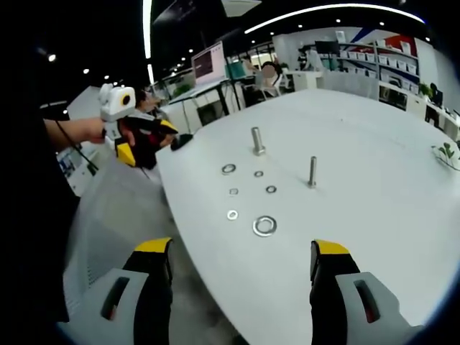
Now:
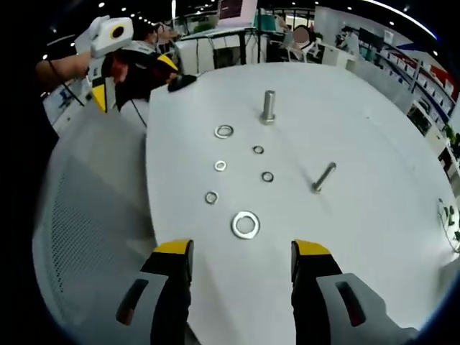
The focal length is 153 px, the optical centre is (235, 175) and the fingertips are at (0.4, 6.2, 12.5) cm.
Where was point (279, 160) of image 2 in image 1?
[277, 176]
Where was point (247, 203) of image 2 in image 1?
[262, 210]
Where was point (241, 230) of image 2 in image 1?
[262, 231]
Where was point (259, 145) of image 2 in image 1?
[258, 170]
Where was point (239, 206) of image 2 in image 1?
[256, 215]
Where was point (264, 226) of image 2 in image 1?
[280, 223]
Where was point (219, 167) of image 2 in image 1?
[232, 193]
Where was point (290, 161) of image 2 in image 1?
[286, 173]
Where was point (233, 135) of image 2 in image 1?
[236, 169]
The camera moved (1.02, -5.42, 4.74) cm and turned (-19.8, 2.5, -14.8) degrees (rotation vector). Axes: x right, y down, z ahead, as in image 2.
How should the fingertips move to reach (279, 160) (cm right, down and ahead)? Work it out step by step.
Same point in image 1: (277, 176)
Lens distortion: small
With the camera's turn undone = (277, 176) rotated by (19.8, -2.5, 14.8) degrees = (277, 133)
Disparity in y = 133 − 160 = -27 px
Pixels from centre = 133 − 175 = -42 px
Depth = (focal length × move down − pixels from centre × move ahead) / disparity = (153 × (-5.42) − (-42) × 4.74) / (-27) = (-829.26 − (-199.08)) / (-27) = -630.18 / (-27) = 23.3 cm
Right of the camera ≈ 6.9 cm
Down from the camera ≈ -2.4 cm
Offset = (right, down, depth) − fingertips = (6.9, -2.4, 23.3) − (0.4, 6.2, 12.5) = (6.5, -8.6, 10.8) cm
Is that point where the fingertips would close? no
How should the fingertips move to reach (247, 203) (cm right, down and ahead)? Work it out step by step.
Same point in image 1: (262, 210)
Lens distortion: small
With the camera's turn undone = (262, 210) rotated by (19.8, -2.5, 14.8) degrees = (252, 162)
Disparity in y = 162 − 203 = -41 px
Pixels from centre = 162 − 175 = -13 px
Depth = (focal length × move down − pixels from centre × move ahead) / disparity = (153 × (-5.42) − (-13) × 4.74) / (-41) = (-829.26 − (-61.62)) / (-41) = -767.64 / (-41) = 18.7 cm
Right of the camera = (x − centre x) × depth / focal length = (247 − 235) × 18.7 / 153 = 1.5 cm
Down from the camera = (y − centre y) × depth / focal length = (203 − 175) × 18.7 / 153 = 3.4 cm
Offset = (right, down, depth) − fingertips = (1.5, 3.4, 18.7) − (0.4, 6.2, 12.5) = (1.1, -2.8, 6.2) cm
Is that point where the fingertips would close? no
